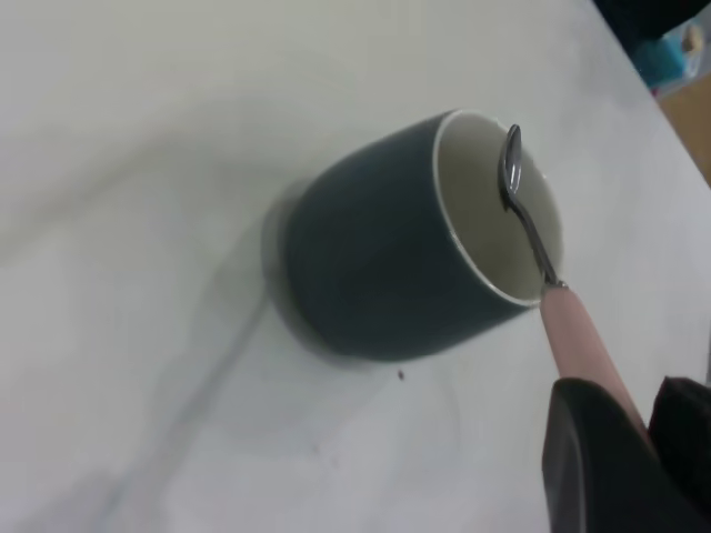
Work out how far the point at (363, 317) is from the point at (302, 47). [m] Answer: 0.169 m
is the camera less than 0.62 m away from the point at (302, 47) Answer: Yes
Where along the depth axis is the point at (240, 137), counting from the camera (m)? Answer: 0.309 m
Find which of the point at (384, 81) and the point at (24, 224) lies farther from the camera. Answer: The point at (384, 81)
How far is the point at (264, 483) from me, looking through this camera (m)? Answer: 0.259 m
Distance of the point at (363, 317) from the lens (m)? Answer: 0.271 m
